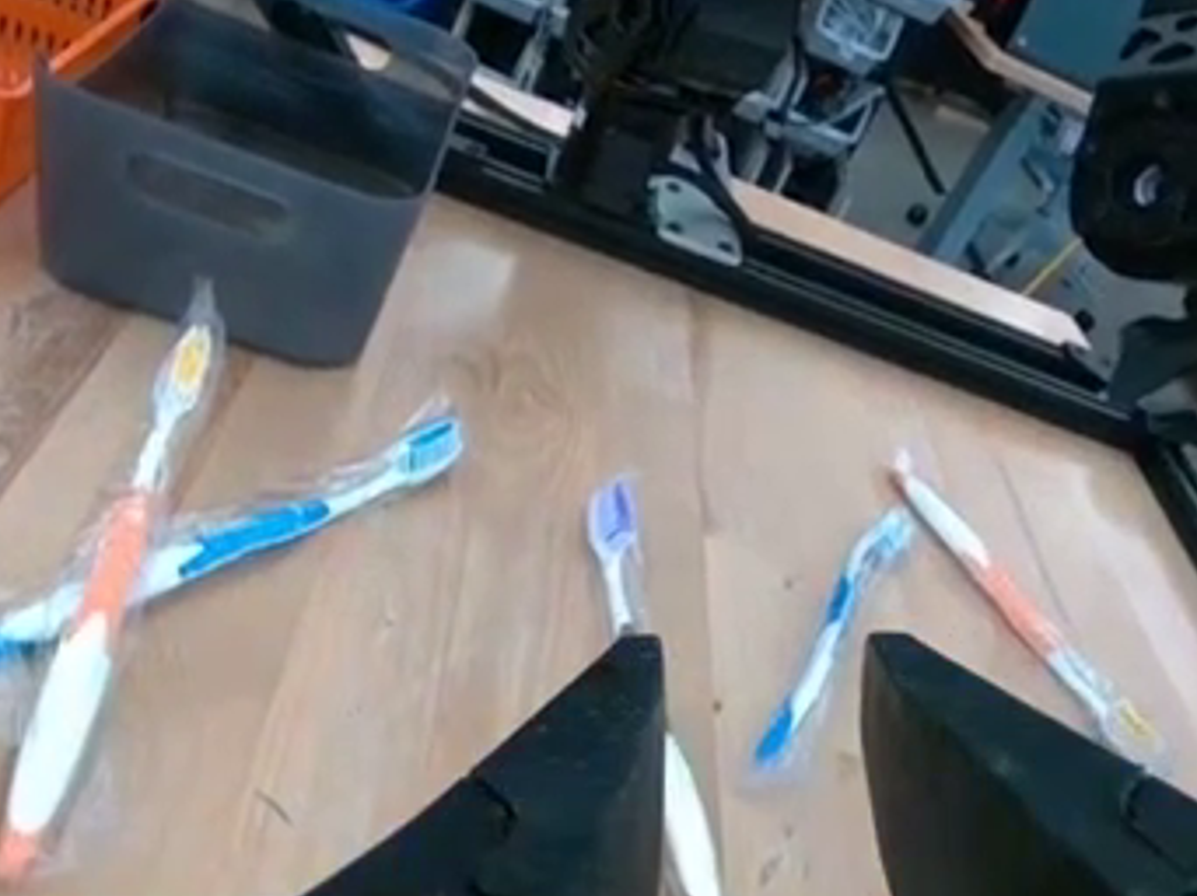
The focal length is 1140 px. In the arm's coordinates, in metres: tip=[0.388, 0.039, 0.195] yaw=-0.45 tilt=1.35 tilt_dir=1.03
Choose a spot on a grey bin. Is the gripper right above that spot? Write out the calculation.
Grey bin: at (239, 183)
Going straight down, the gripper lands: below the image
Error right in the image ≈ -0.122 m
Error up in the image ≈ 0.302 m
Image right, in the arm's axes = (cos(yaw), sin(yaw)) = (cos(-0.45), sin(-0.45)) = (0.900, -0.435)
Image up, in the arm's axes = (-sin(yaw), cos(yaw)) = (0.435, 0.900)
Move = error right × image right + error up × image up = -0.122 × (0.900, -0.435) + 0.302 × (0.435, 0.900) = (0.022, 0.325) m
Goal = tip + move = (0.388, 0.039) + (0.022, 0.325) = (0.410, 0.364) m
Distance to move = √(0.022² + 0.325²) = 0.326 m
Lined up (within 0.02 m)? 0.326 ≥ 0.02, so no
